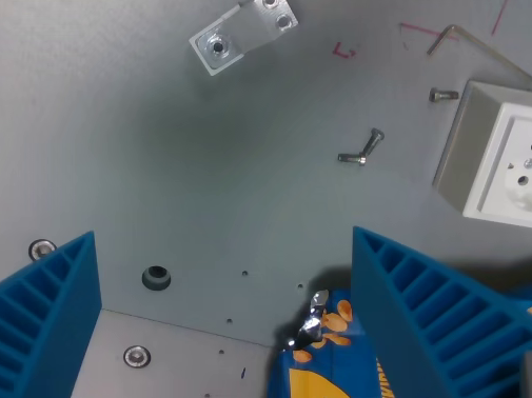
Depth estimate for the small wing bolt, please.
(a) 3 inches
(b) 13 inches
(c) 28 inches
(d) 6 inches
b
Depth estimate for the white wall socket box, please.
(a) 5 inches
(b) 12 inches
b
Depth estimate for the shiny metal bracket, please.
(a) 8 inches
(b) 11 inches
b
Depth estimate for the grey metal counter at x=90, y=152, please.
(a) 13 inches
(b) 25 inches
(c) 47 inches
a
